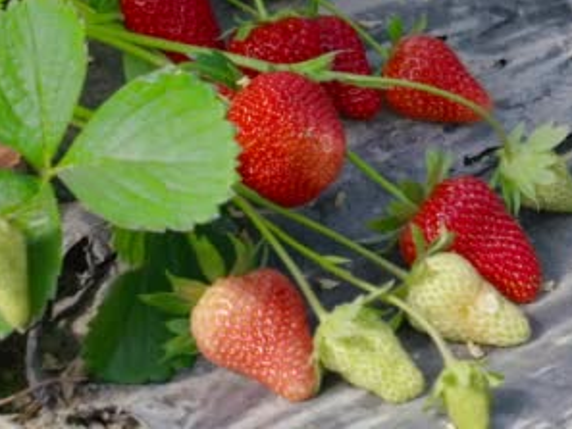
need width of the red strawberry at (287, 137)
3.1 cm
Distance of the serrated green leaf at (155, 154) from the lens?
71.9 cm
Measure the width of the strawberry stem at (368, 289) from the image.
0.3 cm
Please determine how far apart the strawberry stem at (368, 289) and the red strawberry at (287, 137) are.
5.1 cm
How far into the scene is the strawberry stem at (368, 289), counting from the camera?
73.5 cm
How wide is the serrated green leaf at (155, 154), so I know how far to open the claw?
4.8 cm
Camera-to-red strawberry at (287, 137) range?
74.9 cm
